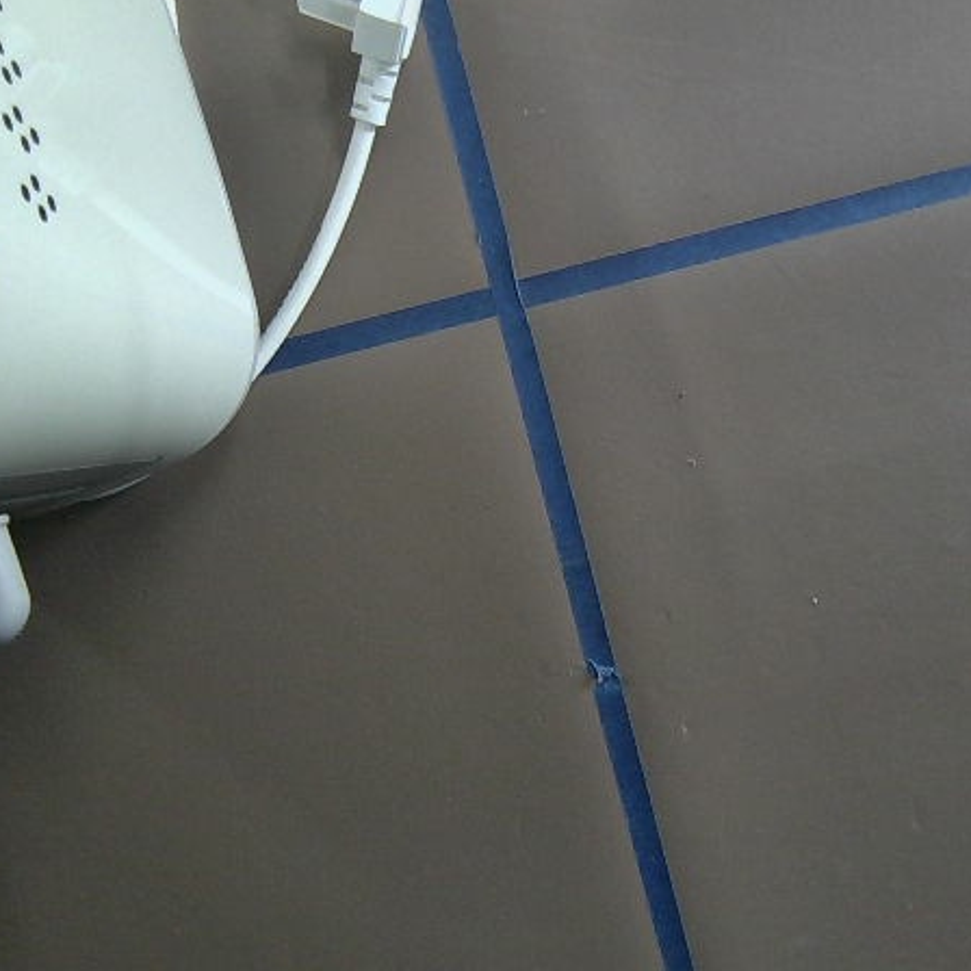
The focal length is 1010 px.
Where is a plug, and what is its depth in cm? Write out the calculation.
Position in the image: (380, 11)
Edges: (303, 13), (413, 37)
Span in the image = √((413 - 303)² + (37 - 13)²) = 113 px
Real span ≈ 3.5 cm
Depth = focal length · real span / span in the image = 1010 · 3.5 / 113 = 31.3 cm
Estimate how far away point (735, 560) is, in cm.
34.3
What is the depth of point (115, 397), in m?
0.229
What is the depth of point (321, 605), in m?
0.346
